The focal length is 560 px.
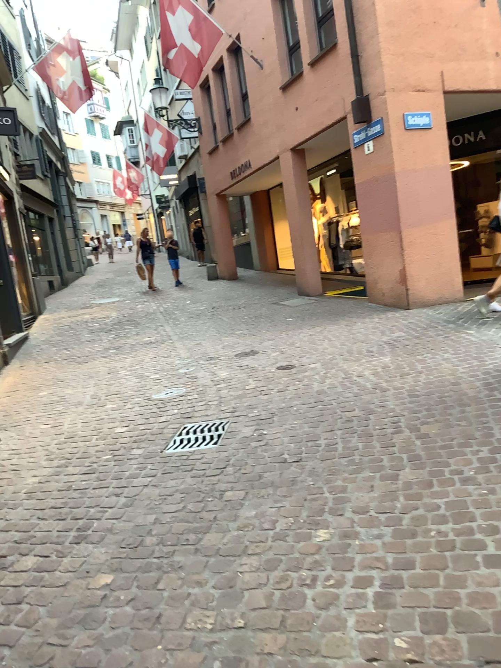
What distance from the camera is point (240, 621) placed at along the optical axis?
75.9 inches

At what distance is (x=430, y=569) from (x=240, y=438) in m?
1.79

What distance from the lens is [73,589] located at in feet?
7.48

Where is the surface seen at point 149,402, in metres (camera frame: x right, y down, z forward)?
(-0.87, 0.65, 4.80)

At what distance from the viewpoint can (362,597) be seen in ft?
6.34

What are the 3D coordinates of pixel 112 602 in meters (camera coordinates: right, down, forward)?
(-0.53, 1.07, 2.16)

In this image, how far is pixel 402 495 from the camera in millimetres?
2568

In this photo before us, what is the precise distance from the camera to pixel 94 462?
3611 millimetres

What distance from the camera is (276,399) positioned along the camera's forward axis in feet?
14.4

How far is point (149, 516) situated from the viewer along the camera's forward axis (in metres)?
2.78

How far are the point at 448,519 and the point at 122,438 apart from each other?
2410mm

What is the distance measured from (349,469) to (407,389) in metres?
1.40

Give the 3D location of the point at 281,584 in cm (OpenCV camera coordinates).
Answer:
(12, 96, 208)

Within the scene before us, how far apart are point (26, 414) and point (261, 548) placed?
3191 mm

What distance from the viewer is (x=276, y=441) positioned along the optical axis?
138 inches

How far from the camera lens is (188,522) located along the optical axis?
8.71ft

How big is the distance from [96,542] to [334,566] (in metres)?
1.15
